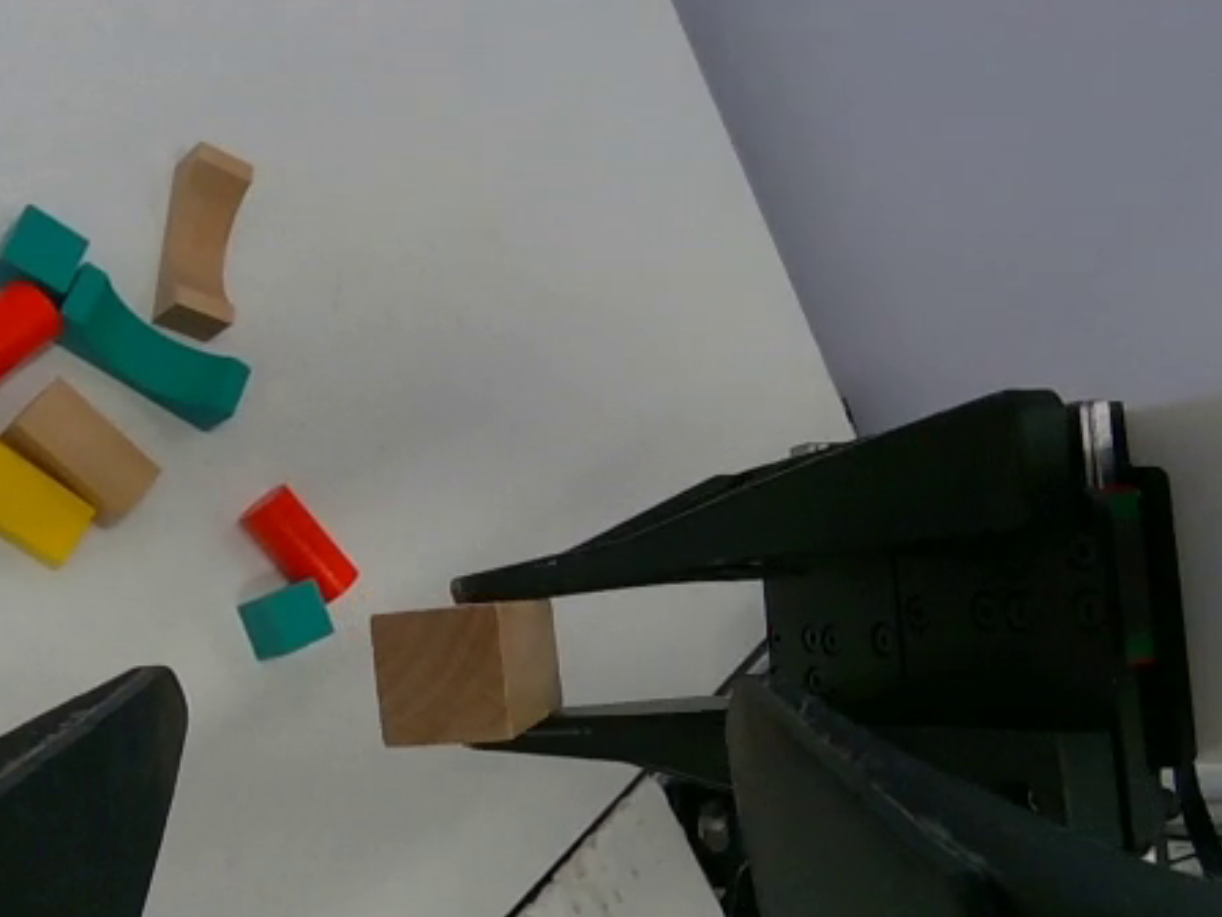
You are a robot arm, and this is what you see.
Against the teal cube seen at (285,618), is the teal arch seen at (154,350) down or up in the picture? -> up
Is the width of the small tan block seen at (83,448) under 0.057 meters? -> yes
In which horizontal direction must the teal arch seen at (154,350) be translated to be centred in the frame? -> right
